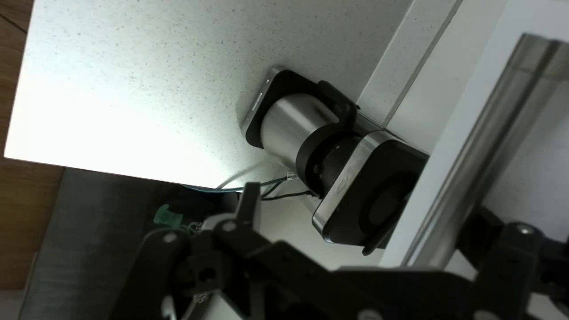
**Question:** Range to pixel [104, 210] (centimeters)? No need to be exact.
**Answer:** 106 cm

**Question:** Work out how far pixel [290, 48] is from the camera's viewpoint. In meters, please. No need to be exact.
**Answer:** 0.64 m

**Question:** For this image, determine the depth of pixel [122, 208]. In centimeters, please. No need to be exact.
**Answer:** 109 cm

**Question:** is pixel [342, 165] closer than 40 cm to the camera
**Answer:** no

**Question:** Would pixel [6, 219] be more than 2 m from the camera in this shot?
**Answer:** no

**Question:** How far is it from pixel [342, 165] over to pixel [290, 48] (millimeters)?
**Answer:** 295 mm

